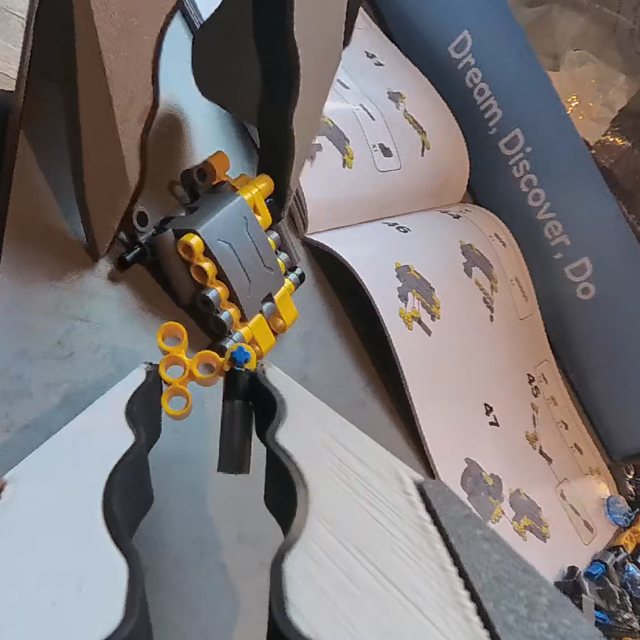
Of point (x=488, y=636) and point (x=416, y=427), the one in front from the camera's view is point (x=488, y=636).
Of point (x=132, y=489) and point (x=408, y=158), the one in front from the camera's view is point (x=132, y=489).
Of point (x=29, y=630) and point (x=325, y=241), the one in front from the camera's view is point (x=29, y=630).
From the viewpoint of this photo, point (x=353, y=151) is 26.9 centimetres away.
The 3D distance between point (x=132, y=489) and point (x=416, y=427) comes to 16.1 centimetres.
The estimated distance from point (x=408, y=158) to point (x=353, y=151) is 3.7 centimetres.
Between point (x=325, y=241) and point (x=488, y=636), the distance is 18.5 centimetres.
